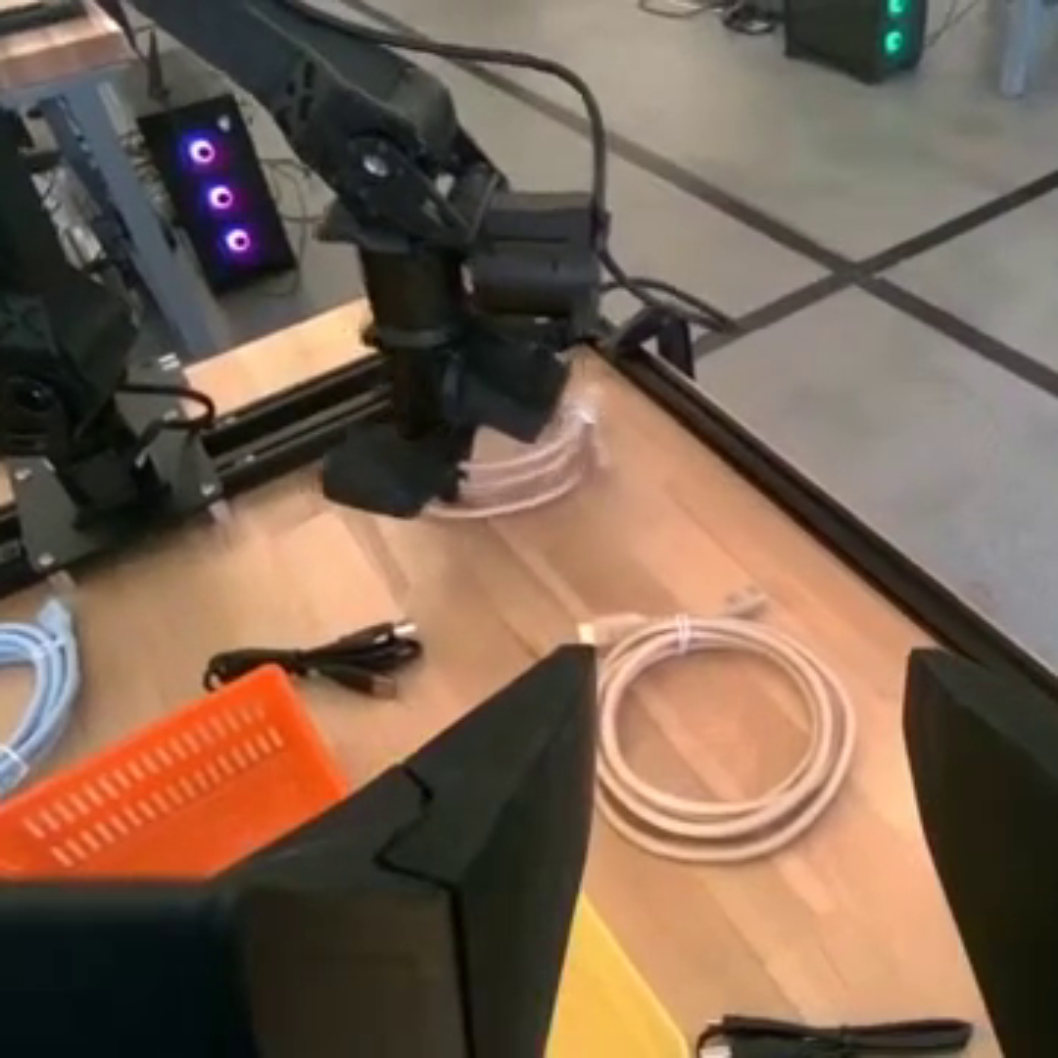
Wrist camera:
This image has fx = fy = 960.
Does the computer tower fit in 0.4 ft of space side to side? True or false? false
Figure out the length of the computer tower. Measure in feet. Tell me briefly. Somewhere around 1.5 ft.
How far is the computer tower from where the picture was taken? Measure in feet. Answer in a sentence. I'd say 7.9 ft.
